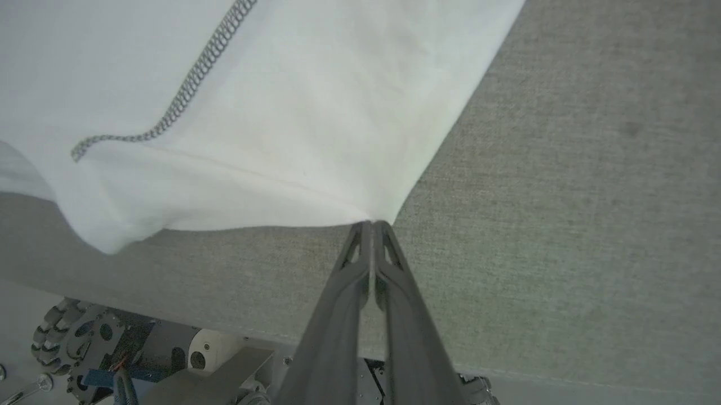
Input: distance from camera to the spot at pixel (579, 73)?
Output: 91 mm
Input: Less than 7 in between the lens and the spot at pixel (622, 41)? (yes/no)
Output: yes
